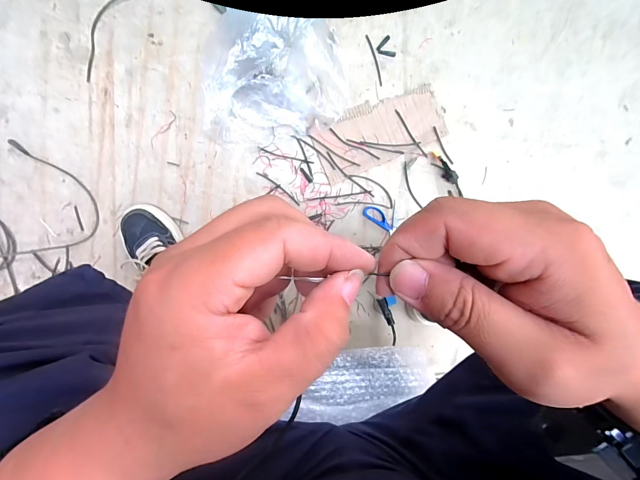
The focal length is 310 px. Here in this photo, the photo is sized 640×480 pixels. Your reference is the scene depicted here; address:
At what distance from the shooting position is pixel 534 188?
76.1 cm

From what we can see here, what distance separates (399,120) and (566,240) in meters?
0.662

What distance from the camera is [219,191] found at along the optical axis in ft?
2.194

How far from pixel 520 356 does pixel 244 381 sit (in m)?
0.095

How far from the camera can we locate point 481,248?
11.3 cm

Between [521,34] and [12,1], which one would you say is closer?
[12,1]

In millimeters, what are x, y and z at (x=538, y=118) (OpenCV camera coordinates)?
(519, -290, 746)

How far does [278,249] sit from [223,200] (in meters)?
0.597

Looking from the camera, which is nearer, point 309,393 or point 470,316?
point 470,316

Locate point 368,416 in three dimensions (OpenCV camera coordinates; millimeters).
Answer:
(71, 258, 458)

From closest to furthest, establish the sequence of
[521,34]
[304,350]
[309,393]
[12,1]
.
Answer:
[304,350]
[309,393]
[12,1]
[521,34]

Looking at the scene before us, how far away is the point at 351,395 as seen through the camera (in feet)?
1.627

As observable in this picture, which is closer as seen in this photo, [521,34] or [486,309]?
[486,309]

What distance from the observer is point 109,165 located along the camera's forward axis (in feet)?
2.101

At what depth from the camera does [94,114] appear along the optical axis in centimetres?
63.4

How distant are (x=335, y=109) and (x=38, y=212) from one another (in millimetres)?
626

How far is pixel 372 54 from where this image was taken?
693 mm

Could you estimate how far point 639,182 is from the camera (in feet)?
2.559

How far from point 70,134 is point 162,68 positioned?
228 millimetres

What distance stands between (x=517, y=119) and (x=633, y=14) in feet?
1.345

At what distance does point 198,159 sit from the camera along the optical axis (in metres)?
0.659

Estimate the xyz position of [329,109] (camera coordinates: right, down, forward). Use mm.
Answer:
(19, -257, 617)

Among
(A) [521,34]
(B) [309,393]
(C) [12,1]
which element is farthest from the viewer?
(A) [521,34]
